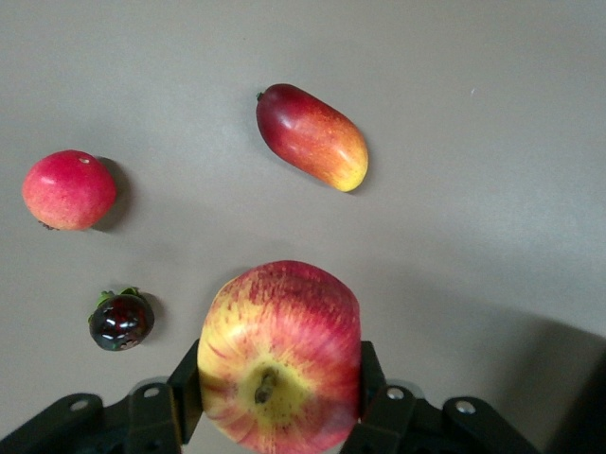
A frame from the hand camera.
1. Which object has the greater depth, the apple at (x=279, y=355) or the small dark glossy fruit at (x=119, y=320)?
the small dark glossy fruit
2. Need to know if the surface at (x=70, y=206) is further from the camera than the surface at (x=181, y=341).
no
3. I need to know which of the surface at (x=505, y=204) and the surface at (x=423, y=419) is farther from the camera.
the surface at (x=505, y=204)
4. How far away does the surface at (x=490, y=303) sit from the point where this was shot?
15 in
